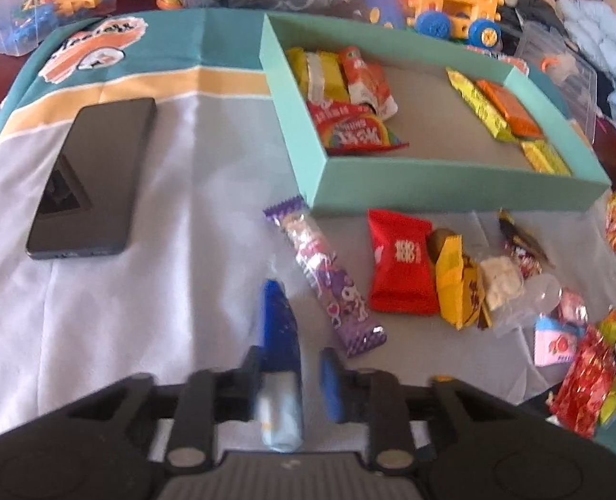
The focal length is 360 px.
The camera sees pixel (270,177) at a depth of 26.0 cm.
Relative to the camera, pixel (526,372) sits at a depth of 21.6 cm.
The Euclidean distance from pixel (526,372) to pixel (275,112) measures 30.0 cm.
